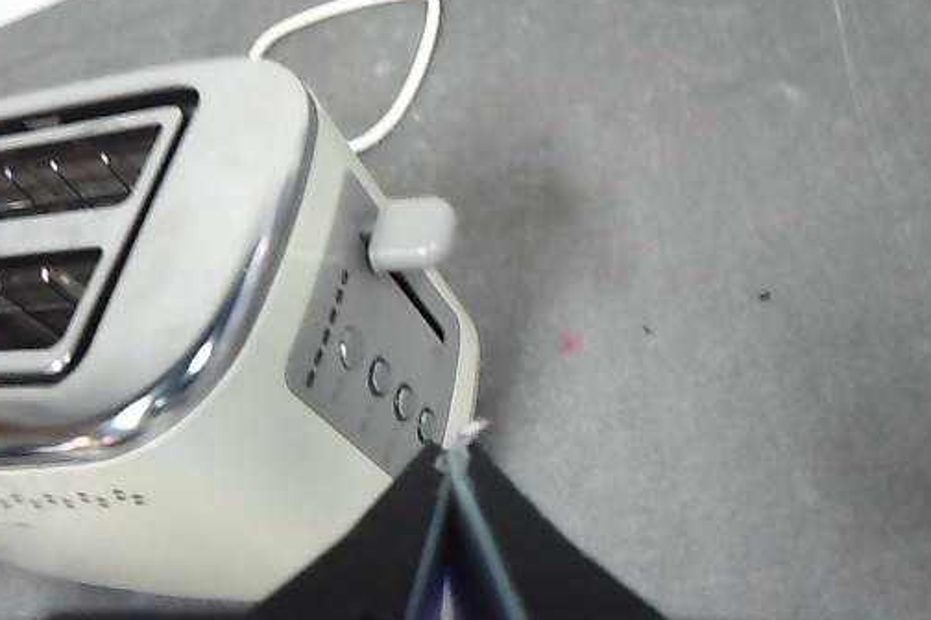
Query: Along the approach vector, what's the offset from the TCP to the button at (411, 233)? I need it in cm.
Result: Approximately 15.7cm
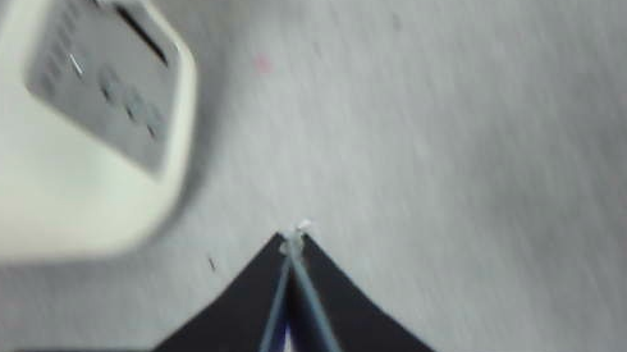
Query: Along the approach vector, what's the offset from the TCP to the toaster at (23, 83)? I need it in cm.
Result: Approximately 9.6cm
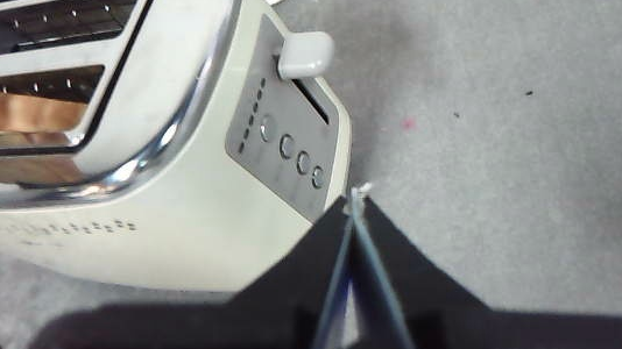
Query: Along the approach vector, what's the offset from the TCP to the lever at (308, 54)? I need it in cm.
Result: Approximately 15.6cm
